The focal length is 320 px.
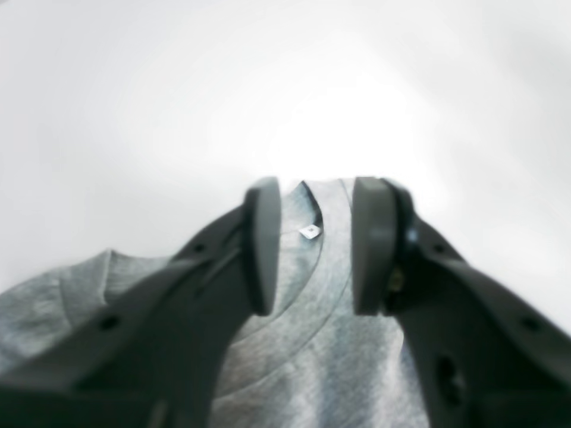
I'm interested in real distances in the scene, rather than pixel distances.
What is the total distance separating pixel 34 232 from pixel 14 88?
5.85 inches

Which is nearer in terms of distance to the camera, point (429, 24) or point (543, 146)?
point (543, 146)

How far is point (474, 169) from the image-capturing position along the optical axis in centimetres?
21.8

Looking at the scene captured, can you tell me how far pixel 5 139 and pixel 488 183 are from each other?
0.367 meters

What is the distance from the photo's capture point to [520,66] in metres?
0.256

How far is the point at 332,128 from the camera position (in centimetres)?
24.9

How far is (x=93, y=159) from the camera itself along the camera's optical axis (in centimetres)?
26.0

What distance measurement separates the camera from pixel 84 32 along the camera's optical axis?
1.070 feet

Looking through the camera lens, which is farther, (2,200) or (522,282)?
(2,200)

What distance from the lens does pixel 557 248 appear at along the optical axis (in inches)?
7.46

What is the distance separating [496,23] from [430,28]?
0.063 metres

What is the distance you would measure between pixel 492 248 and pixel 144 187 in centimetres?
24.2

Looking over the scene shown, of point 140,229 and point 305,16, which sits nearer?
point 140,229

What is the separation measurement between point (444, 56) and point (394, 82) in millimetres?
56

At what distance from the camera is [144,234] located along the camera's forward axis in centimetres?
22.9

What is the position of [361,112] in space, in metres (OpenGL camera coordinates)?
(0.061, 0.081, -0.253)

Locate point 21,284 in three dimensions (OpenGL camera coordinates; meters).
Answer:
(-0.164, -0.044, -0.220)

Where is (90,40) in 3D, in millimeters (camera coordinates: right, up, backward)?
(-177, 160, -320)

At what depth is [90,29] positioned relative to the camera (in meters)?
0.327

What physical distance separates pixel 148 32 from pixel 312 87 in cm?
16.7

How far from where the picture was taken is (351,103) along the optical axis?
0.843 ft
